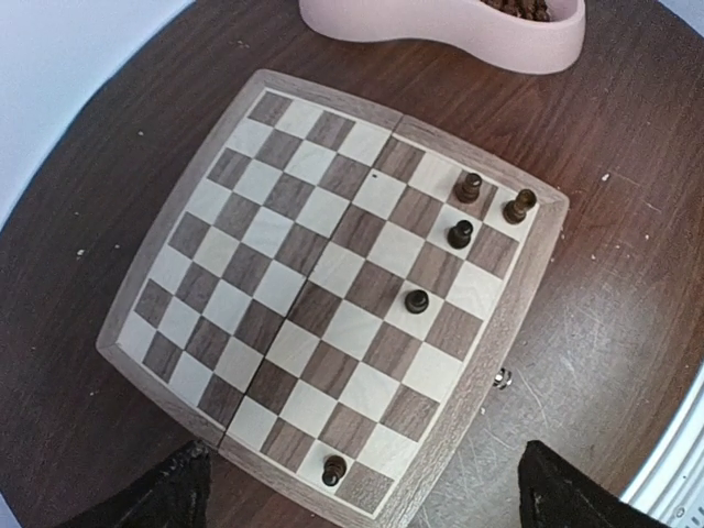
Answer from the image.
(1) How far into the scene is the point at column 241, row 177, counting from the camera?
A. 46.5cm
B. 27.1cm
C. 79.8cm
Solution: B
(2) What's the camera's distance to the point at column 42, row 323?
A. 29.7cm
B. 16.4cm
Solution: A
(3) Estimate the distance from the camera to the point at column 279, row 195.
A. 26.4cm
B. 52.4cm
C. 103.8cm
Solution: A
(4) Measure the straight-line distance from the point at column 241, row 177 to the point at column 300, row 18.
A. 21.3cm
B. 4.2cm
C. 12.4cm
D. 7.2cm
Solution: A
